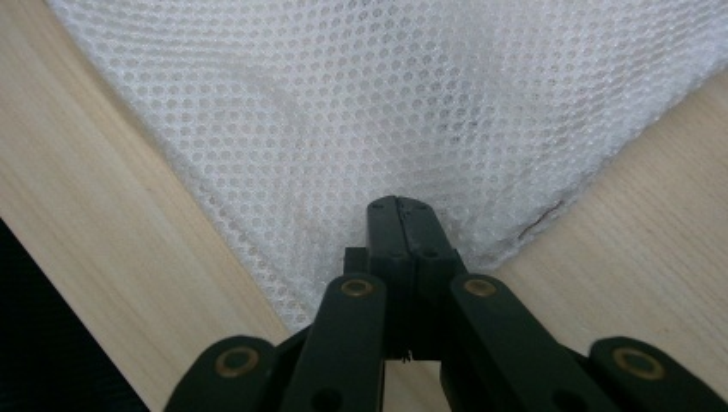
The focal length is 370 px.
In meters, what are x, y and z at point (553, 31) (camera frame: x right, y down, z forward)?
(0.049, -0.045, 0.096)

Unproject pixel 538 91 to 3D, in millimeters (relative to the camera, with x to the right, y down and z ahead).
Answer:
(45, -30, 96)

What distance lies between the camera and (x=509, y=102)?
0.10 meters

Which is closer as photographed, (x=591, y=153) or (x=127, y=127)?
(x=591, y=153)

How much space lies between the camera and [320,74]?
0.10 metres

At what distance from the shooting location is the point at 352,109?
0.328 ft

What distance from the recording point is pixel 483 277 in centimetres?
6.9

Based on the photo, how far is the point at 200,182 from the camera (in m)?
0.10

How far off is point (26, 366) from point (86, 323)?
0.03 metres

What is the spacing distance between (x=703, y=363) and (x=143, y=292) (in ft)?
0.54

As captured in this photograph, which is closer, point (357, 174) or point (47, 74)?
point (357, 174)

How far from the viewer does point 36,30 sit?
0.406ft

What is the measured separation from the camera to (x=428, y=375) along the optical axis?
0.11 meters

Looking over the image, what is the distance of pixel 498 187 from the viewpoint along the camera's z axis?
3.74 inches

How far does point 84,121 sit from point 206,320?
0.08 m

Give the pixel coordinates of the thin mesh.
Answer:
[385, 103]

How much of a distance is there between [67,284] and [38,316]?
0.079 ft
